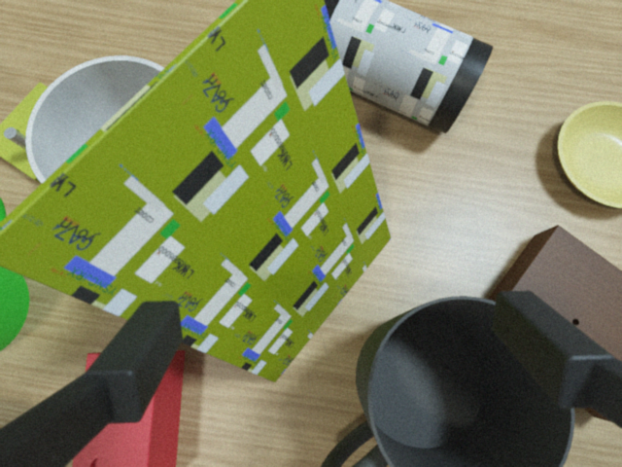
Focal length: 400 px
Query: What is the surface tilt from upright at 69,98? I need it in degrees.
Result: 2 degrees
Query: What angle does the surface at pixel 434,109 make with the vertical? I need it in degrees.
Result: 17 degrees
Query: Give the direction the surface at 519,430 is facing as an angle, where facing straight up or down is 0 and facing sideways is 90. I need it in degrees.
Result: 87 degrees
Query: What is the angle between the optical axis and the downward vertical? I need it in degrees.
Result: 14 degrees
